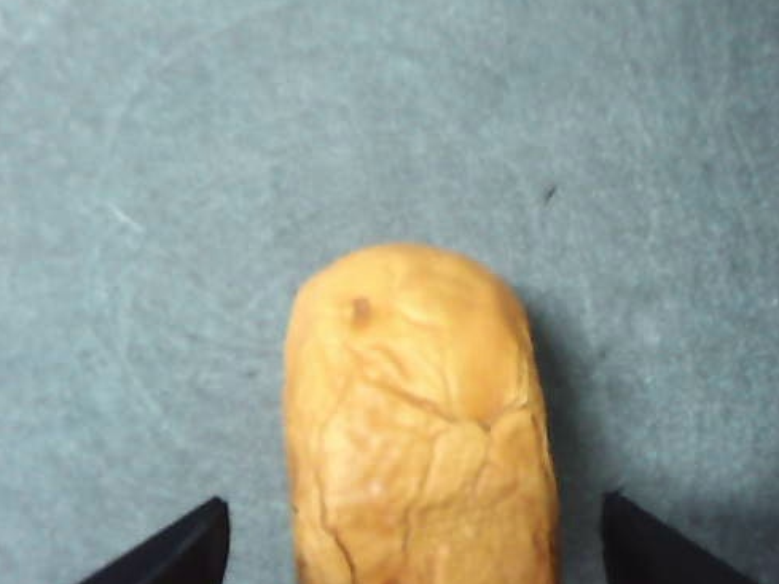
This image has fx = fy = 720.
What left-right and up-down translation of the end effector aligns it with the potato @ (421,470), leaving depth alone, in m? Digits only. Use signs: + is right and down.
0.000, -0.012
